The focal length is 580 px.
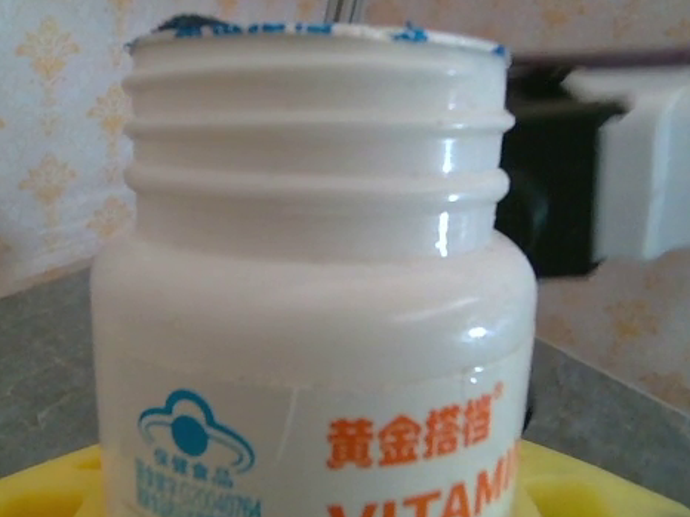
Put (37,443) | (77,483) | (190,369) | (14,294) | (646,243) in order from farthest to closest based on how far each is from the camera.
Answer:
(14,294) → (37,443) → (646,243) → (77,483) → (190,369)

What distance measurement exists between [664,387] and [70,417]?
65.6 centimetres

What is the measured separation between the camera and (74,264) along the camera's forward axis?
0.600m

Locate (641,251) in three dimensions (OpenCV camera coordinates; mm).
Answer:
(94, -3, 192)

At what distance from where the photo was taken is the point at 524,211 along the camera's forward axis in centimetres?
17.5

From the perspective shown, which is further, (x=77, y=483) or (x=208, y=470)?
(x=77, y=483)

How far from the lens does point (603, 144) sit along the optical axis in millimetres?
178

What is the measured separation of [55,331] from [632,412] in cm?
57.3

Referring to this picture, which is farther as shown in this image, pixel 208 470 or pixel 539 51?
pixel 539 51

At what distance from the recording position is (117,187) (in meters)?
0.615

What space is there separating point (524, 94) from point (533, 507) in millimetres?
169

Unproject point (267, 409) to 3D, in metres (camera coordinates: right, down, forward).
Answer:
(-0.006, 0.012, 0.047)

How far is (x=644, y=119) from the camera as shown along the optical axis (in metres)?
0.176

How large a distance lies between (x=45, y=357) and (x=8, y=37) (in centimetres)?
26.7

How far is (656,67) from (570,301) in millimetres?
581

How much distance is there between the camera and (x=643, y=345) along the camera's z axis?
72.0 cm

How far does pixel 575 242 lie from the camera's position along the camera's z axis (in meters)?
0.191

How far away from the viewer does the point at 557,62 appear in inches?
8.82

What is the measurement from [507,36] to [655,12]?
15.3cm

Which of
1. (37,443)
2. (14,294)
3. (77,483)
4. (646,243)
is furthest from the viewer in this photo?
(14,294)

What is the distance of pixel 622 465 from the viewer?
546mm

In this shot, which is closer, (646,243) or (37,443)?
(646,243)

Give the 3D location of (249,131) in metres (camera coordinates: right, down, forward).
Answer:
(-0.008, -0.010, 0.047)
